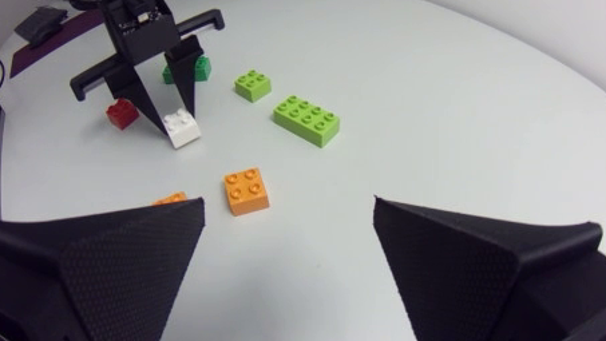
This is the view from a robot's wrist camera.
<question>Before I pick it up, is the orange brick at <244, 183> wider than 20 mm? Yes or no?</question>
<answer>yes</answer>
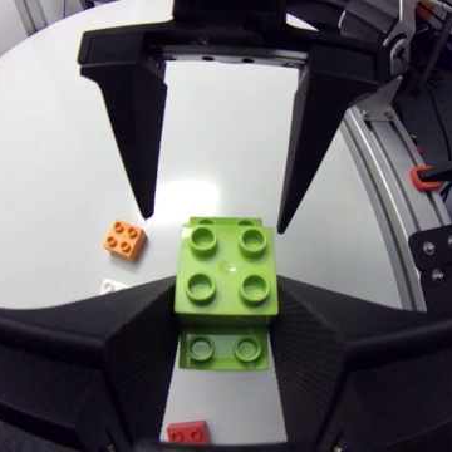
<question>Before I pick it up, is the green brick at <226, 288> wider than 60 mm? Yes or no?</question>
<answer>no</answer>
